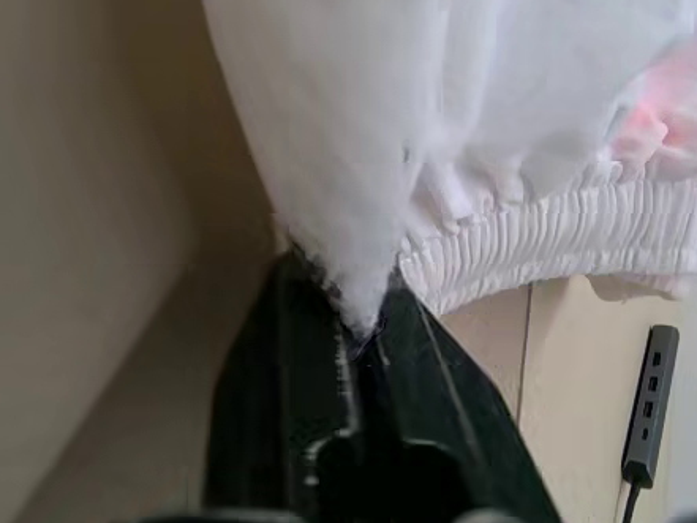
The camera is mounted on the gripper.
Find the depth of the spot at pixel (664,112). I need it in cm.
13.9cm.
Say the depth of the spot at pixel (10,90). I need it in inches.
2.3in.
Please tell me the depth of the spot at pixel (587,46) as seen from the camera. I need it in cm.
10.6cm.
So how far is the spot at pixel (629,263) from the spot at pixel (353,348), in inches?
4.1in.
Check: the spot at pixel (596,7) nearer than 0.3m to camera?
Yes.
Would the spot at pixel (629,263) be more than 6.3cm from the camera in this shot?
Yes.
